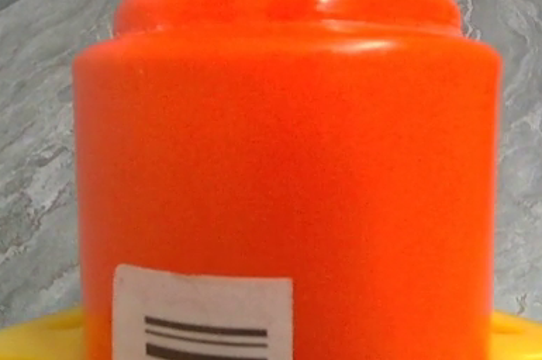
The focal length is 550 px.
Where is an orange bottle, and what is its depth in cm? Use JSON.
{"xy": [290, 138], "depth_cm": 4.7}
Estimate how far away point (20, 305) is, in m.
0.33
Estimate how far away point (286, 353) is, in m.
0.05
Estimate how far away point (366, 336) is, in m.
0.05
